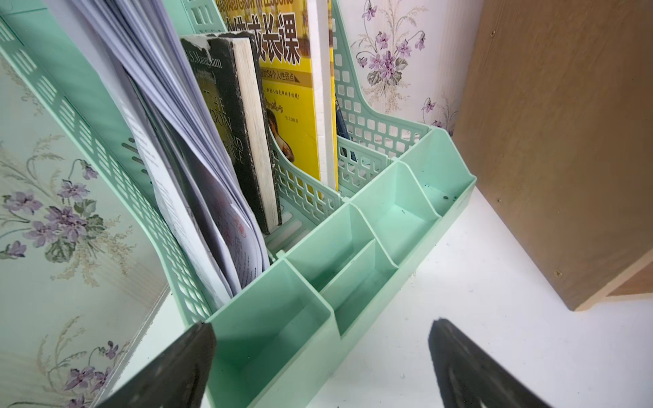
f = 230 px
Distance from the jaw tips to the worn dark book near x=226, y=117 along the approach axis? Approx. 21.1 cm.
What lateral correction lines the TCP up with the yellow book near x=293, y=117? It's 3.6 cm to the left.
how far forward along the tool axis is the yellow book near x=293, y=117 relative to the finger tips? About 24.1 cm along the axis.
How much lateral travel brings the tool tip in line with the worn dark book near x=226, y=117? Maybe 10.9 cm to the left.
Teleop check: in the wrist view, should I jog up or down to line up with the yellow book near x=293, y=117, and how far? 4.6 cm up in the wrist view.
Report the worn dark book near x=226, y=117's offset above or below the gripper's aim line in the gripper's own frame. Just 5.0 cm up.
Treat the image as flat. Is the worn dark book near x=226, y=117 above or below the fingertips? In the image, the worn dark book near x=226, y=117 is above the fingertips.
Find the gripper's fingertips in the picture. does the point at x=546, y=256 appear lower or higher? In the picture, the point at x=546, y=256 appears higher than the gripper's fingertips.
